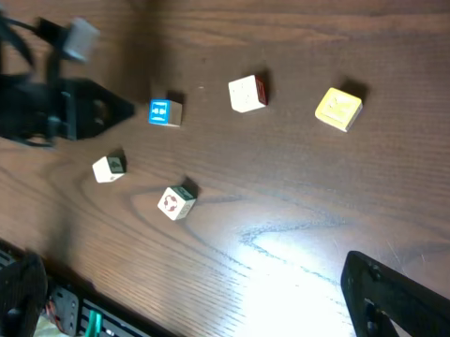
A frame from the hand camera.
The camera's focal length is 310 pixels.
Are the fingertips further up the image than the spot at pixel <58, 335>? yes
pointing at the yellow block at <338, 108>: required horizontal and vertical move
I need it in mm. right: 137 millimeters, up: 6 millimeters
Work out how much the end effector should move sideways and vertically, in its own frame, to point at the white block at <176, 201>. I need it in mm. left: 15 millimeters, down: 120 millimeters
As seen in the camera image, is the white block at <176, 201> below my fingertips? no
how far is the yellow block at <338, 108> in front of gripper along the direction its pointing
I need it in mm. about 203 millimeters
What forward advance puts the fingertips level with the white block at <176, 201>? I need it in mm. about 246 millimeters
